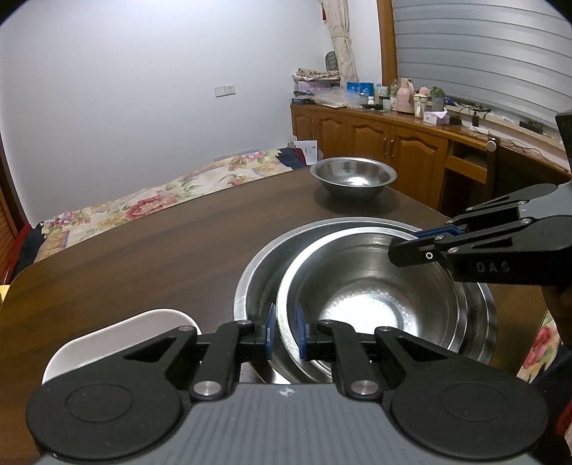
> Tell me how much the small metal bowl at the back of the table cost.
I can't tell what the bowl cost from a photo.
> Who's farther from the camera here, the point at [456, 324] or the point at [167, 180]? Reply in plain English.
Comparing the point at [167, 180] and the point at [456, 324], the more distant object is the point at [167, 180].
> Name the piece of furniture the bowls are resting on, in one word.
Table
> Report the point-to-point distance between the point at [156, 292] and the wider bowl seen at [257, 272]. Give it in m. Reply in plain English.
The straight-line distance between the point at [156, 292] and the wider bowl seen at [257, 272] is 0.133 metres.
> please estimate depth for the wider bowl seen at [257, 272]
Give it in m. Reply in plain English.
The camera sees the wider bowl seen at [257, 272] at a depth of 0.179 metres.
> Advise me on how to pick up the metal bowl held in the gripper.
Grip it firmly by the rim.
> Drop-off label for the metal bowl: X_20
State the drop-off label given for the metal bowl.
X_20
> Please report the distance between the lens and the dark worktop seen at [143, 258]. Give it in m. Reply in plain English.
The estimated depth of the dark worktop seen at [143, 258] from the camera is 0.294 metres.
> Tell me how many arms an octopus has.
An octopus has eight arms.
